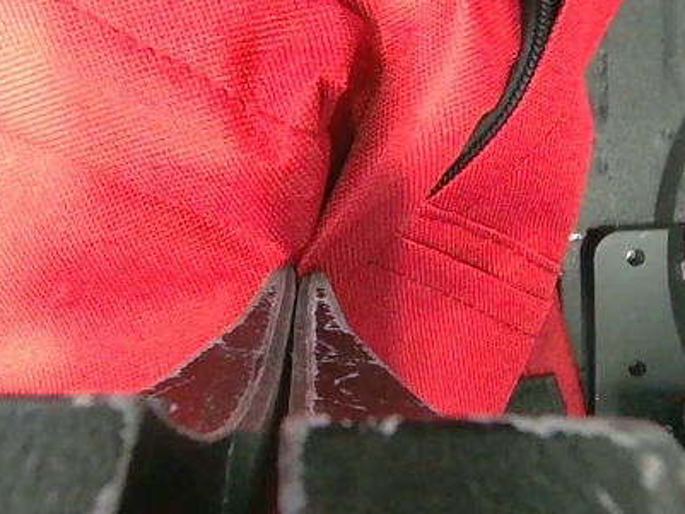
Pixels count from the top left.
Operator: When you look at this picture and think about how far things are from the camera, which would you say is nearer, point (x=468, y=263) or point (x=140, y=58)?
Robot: Point (x=140, y=58)
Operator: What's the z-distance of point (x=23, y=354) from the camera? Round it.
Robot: 0.16 m
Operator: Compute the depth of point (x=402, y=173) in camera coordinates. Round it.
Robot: 0.15 m
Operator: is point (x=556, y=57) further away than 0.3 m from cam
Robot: Nope
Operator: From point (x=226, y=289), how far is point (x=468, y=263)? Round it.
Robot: 0.06 m
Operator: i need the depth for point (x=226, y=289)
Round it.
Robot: 0.16 m
